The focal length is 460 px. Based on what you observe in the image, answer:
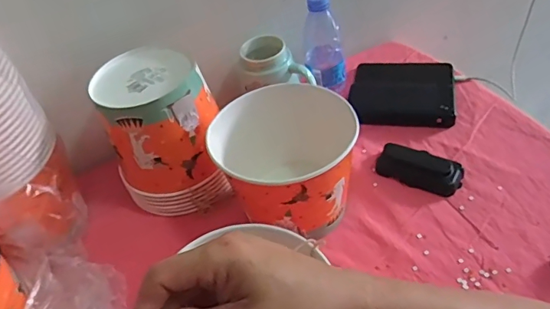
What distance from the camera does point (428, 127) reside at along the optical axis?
65.5 cm

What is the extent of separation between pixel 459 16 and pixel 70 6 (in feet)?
2.275

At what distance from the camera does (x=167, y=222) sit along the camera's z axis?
0.626 m

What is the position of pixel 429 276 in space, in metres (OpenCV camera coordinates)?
(0.173, 0.136, 0.507)

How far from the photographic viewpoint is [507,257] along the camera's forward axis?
506 mm

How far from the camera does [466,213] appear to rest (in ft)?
1.823

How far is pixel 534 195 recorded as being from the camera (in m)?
0.559

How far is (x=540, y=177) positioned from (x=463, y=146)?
101 millimetres

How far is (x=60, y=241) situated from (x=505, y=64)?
846 mm

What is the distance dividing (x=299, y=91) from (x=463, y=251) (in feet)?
0.877

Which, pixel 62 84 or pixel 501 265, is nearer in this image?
pixel 501 265

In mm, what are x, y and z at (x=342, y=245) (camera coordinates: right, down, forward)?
(81, 110, 549)

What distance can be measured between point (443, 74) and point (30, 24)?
58.7 cm

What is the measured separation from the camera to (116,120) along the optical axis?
53.5cm

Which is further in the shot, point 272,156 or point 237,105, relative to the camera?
point 272,156

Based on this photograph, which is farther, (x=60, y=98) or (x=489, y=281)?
(x=60, y=98)

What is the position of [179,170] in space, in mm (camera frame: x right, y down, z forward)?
(-119, 20, 577)

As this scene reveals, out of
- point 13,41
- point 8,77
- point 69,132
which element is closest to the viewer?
point 8,77

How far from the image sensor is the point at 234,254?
11.15 inches

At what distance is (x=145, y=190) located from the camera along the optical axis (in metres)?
0.601

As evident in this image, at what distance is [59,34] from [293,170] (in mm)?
341

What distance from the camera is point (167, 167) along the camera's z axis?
0.572 metres

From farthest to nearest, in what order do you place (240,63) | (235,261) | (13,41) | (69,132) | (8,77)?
(240,63) > (69,132) > (13,41) > (8,77) > (235,261)
